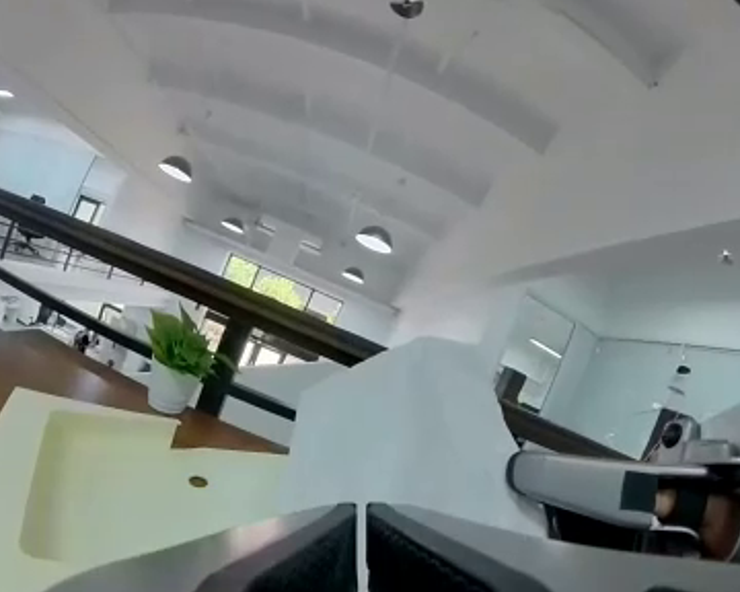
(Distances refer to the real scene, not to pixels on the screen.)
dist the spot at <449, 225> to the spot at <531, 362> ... 2.5 m.
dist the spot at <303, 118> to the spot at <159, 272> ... 4.0 m.
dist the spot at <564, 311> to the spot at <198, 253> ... 6.3 m.
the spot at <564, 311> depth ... 3.6 m.
